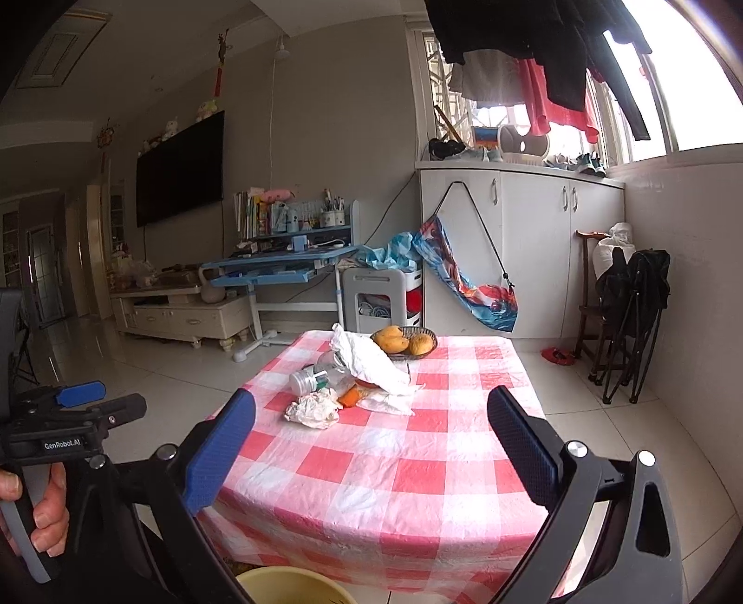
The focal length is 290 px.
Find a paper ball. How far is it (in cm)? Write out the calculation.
Location: (313, 411)
Edge pixels: (306, 395), (318, 429)
Size in the image = sqrt((318 - 306)^2 + (429 - 395)^2) = 36 px
Physical size ≈ 5.0 cm
Depth = focal length * physical size / size in the image = 290 * 5.0 / 36 = 40.3 cm
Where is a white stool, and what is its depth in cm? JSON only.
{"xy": [381, 297], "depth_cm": 143.6}
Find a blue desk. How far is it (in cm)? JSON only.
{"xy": [279, 266], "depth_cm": 132.5}
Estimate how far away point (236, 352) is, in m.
1.533
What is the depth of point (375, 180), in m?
1.525
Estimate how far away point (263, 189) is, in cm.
166.8
